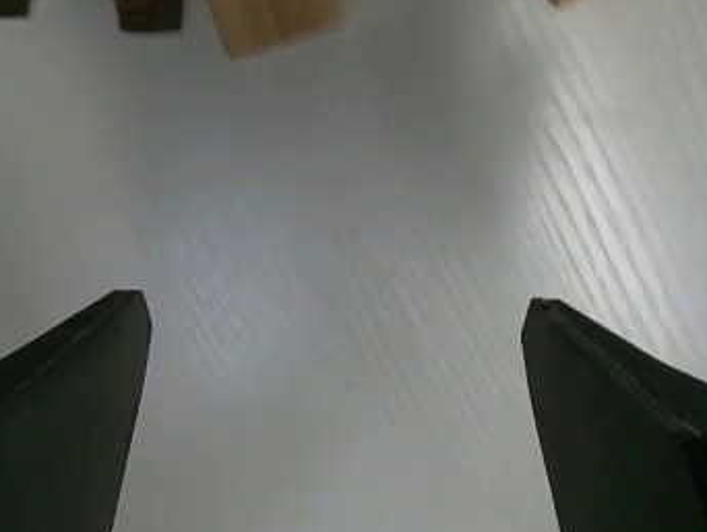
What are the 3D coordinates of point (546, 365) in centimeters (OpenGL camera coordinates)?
(3.2, -1.6, -13.9)

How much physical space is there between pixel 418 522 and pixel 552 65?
0.520ft

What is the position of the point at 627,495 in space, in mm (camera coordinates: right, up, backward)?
(34, -28, -102)

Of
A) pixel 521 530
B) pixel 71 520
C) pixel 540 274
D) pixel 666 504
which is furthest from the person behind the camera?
pixel 521 530

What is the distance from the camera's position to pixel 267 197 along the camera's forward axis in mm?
256

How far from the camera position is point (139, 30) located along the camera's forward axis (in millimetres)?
217

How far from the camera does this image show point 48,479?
0.105 m

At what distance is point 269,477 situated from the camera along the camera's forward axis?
28.6 centimetres

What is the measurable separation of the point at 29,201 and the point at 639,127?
19.4 centimetres

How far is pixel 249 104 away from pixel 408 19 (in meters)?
0.055

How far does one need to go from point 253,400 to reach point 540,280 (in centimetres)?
10.3

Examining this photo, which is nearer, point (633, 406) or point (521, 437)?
point (633, 406)

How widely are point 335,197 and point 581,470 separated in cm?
14.8

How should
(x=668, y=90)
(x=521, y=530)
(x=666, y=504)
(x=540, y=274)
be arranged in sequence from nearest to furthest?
(x=666, y=504) → (x=668, y=90) → (x=540, y=274) → (x=521, y=530)

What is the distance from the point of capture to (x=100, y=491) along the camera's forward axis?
12.7 cm

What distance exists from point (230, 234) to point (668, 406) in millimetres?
184

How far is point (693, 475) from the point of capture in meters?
0.082

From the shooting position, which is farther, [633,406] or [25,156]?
[25,156]

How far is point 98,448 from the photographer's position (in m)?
0.127

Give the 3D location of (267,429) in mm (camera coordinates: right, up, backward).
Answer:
(-29, -55, -280)

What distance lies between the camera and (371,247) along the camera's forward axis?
258mm

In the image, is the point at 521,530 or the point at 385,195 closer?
the point at 385,195

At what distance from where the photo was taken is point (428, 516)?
0.284 meters
